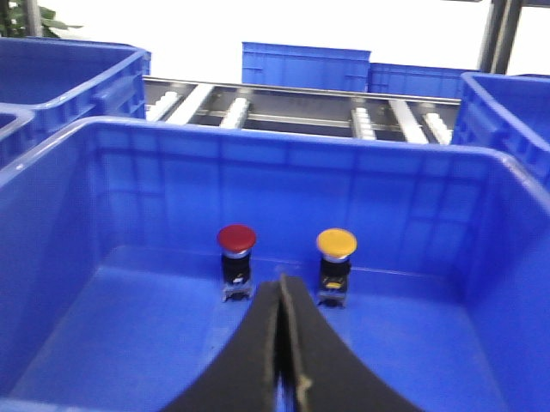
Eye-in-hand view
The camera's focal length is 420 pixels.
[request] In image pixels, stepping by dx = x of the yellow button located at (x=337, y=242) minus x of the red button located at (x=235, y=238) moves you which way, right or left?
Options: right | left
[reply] right
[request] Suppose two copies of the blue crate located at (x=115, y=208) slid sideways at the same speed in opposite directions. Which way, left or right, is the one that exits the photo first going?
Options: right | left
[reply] left
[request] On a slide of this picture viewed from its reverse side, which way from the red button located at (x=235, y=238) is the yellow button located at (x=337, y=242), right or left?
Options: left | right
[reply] left
